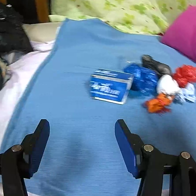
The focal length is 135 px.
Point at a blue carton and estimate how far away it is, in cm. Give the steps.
Location: (110, 88)
Endpoints: (89, 81), (129, 90)
Size in the image = sqrt((129 - 89)^2 + (90 - 81)^2) = 41 px
Actual size ≈ 9.6 cm
Depth = focal length * actual size / size in the image = 135 * 9.6 / 41 = 31.6 cm
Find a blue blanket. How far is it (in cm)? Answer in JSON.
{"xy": [81, 116], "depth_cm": 29.0}
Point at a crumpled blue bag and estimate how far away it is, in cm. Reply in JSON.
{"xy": [142, 77], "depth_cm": 31.0}
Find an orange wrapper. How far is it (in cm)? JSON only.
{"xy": [156, 104], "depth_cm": 26.6}
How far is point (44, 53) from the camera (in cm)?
58.6
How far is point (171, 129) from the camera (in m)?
0.231
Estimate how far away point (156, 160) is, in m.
0.060
